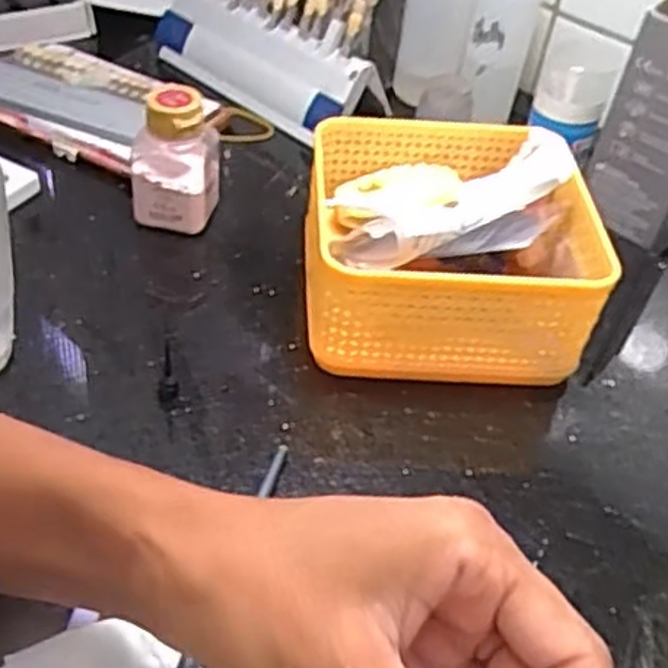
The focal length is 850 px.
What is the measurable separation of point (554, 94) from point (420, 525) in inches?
15.84

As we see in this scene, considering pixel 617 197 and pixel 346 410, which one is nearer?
pixel 346 410

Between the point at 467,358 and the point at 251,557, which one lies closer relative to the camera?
the point at 251,557

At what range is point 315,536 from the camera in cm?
22.2

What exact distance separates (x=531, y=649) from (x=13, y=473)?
5.92 inches

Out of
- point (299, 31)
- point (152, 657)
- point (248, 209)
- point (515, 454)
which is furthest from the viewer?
point (248, 209)

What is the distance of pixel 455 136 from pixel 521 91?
0.611ft

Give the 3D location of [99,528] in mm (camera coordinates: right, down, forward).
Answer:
(-66, 55, 231)

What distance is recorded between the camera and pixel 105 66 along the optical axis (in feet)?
1.90

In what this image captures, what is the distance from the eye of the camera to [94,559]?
234 mm

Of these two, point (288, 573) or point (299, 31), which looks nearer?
point (288, 573)

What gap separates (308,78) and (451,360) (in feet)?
0.82

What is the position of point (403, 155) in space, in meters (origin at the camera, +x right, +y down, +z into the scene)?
(0.036, -0.096, 0.473)

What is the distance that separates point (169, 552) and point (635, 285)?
1.438 feet

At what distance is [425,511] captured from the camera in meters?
0.23

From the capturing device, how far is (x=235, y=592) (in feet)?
0.69

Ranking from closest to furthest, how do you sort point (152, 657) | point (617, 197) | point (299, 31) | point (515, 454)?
point (152, 657)
point (515, 454)
point (617, 197)
point (299, 31)

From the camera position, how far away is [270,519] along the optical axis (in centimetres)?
22.8

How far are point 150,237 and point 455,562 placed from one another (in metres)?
0.31

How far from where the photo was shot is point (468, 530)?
225mm

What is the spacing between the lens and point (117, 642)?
0.29 m

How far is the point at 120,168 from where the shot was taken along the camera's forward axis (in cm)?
50.8

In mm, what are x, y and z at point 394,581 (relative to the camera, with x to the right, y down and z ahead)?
(15, 63, 216)
